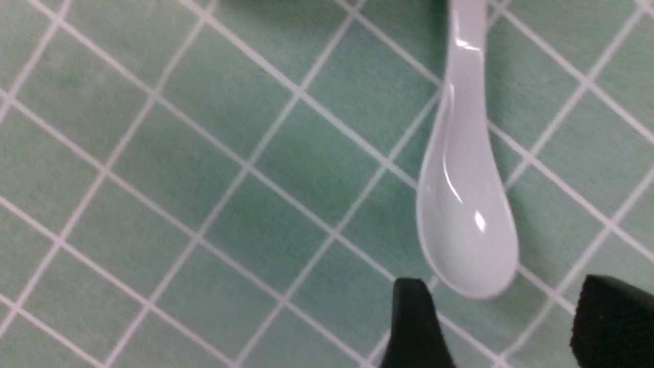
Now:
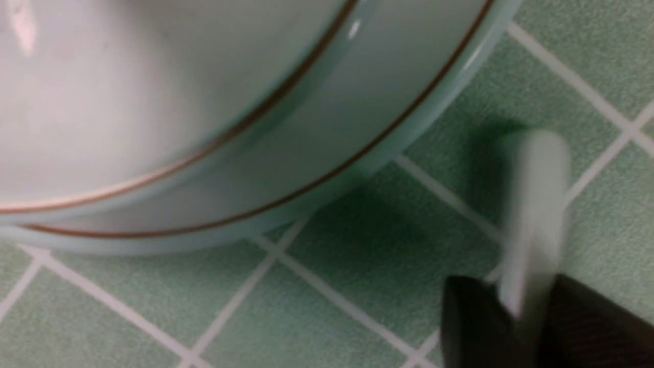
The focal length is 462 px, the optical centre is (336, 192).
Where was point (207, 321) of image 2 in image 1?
[313, 66]
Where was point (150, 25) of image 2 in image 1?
out of view
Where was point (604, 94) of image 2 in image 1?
out of view
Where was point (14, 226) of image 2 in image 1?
out of view
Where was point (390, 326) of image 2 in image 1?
[425, 65]
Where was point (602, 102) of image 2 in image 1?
out of view
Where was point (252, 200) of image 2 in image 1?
out of view
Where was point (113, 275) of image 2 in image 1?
[255, 35]
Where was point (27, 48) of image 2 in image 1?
out of view
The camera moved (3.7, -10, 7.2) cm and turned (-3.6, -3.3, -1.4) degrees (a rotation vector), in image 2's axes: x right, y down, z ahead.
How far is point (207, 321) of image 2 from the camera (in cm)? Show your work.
Match in image 1: (313, 66)
Lens distortion: small
Corrected for the turn = (313, 66) rotated by (3.6, 3.3, 1.4) degrees = (343, 34)
Disparity in y = 34 - 321 = -287 px
Pixels from centre = 34 - 192 = -158 px
Depth = (focal length * move down - pixels from centre * move ahead) / disparity = (462 * (-10) - (-158) * 7.2) / (-287) = (-4620 - (-1137.6)) / (-287) = -3482.4 / (-287) = 12.1 cm
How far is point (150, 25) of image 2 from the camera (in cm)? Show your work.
Match in image 1: out of view, so can't triangulate
Depth ≈ 9.9 cm
